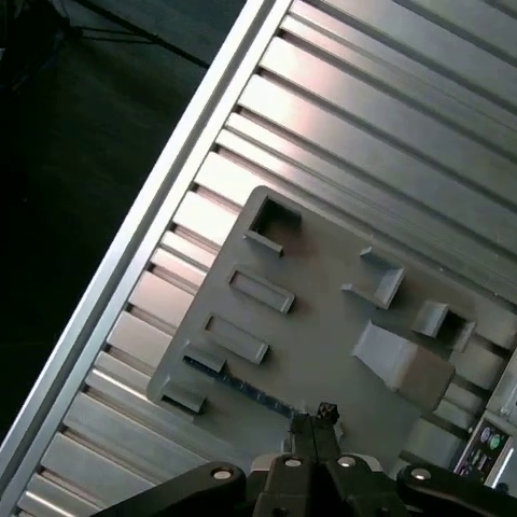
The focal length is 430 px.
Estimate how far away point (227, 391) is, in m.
0.36
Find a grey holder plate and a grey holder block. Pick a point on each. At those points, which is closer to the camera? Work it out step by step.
Grey holder plate: pixel (296, 284), depth ≈ 36.6 cm
Grey holder block: pixel (408, 368), depth ≈ 22.7 cm
Depths: 22.7 < 36.6
Answer: grey holder block
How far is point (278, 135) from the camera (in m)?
0.38
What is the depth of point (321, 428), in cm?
15.2
